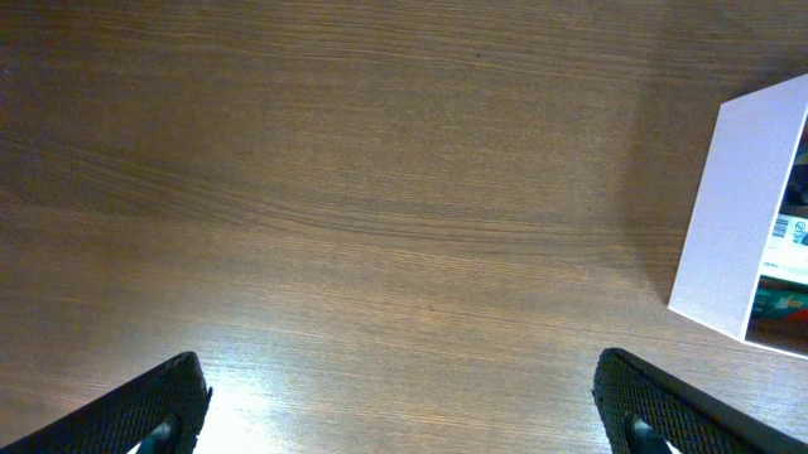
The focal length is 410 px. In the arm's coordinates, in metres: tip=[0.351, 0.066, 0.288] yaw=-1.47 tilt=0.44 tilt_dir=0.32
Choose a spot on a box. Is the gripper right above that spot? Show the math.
Box: at (761, 119)
Spot straight below the gripper: (436, 254)
Gap right in the picture ≈ 0.245 m
Gap up in the picture ≈ 0.114 m
Picture right, in the arm's axes = (cos(yaw), sin(yaw)) = (cos(-1.47), sin(-1.47)) = (0.101, -0.995)
Picture up, in the arm's axes = (-sin(yaw), cos(yaw)) = (0.995, 0.101)
Move = gap right × picture right + gap up × picture up = 0.245 × (0.101, -0.995) + 0.114 × (0.995, 0.101) = (0.138, -0.232) m
Target = tip + move = (0.351, 0.066) + (0.138, -0.232) = (0.489, -0.166) m
Length of the move = √(0.138² + (-0.232)²) = 0.270 m
Lined up (within 0.02 m)? 0.270 ≥ 0.02, so no
